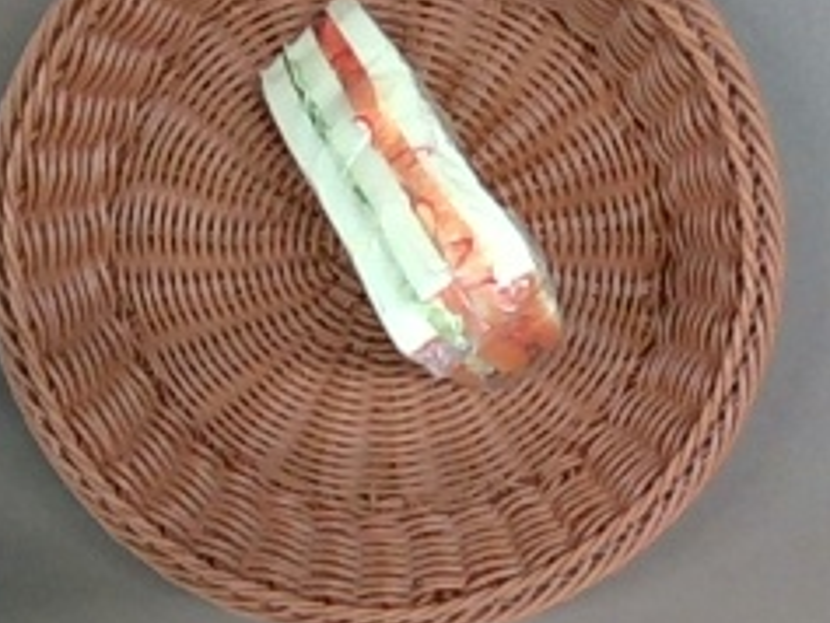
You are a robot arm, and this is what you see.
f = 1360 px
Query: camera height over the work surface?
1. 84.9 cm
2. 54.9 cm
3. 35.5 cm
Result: 2
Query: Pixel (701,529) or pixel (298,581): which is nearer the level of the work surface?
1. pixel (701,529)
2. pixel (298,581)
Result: 1
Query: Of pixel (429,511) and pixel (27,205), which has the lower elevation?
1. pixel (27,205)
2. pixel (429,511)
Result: 2
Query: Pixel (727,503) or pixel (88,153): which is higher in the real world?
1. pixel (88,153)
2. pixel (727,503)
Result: 1
